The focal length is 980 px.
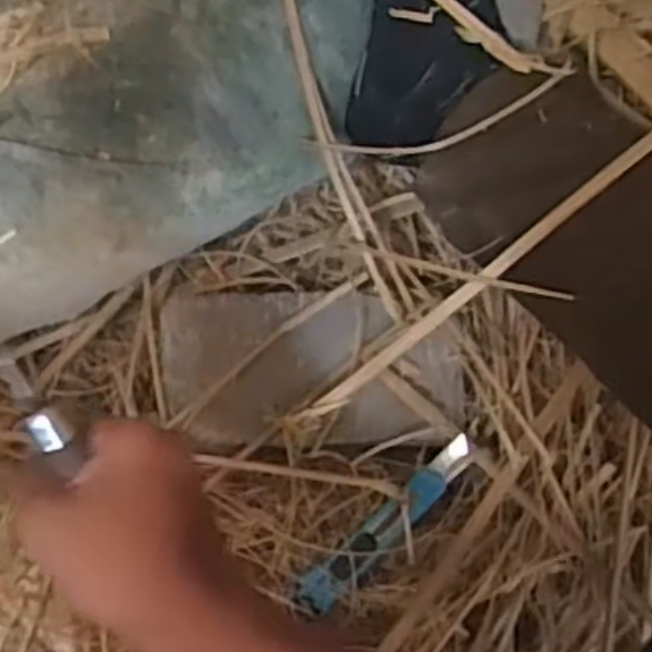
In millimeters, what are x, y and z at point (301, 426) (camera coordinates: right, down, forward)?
(-16, 64, 619)

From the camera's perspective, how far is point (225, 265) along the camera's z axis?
728 millimetres

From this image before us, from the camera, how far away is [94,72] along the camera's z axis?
655 millimetres

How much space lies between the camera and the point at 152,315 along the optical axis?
70.1 centimetres

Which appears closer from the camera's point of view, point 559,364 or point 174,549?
point 174,549

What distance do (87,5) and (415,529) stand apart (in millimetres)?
418

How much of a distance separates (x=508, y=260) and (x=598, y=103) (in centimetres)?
12.2

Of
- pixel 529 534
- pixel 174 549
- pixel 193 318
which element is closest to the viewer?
pixel 174 549

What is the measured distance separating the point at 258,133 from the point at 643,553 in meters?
0.361

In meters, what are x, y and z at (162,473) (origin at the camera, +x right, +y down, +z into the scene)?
(-0.075, 0.068, 0.446)

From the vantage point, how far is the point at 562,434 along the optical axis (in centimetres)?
63.2

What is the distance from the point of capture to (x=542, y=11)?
690mm

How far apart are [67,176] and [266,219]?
0.157 metres

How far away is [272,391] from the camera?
0.671 meters

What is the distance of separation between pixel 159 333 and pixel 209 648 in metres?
0.319

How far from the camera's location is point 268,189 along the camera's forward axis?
678 mm

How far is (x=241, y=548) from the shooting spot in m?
0.671

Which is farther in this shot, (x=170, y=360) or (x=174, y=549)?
(x=170, y=360)

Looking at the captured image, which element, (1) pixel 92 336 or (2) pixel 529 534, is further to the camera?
(1) pixel 92 336

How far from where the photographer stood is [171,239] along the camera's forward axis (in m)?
0.669

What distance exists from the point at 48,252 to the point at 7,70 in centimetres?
13.5

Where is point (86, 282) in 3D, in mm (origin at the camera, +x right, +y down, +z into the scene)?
(-165, -30, 673)

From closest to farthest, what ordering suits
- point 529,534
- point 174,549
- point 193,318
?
1. point 174,549
2. point 529,534
3. point 193,318
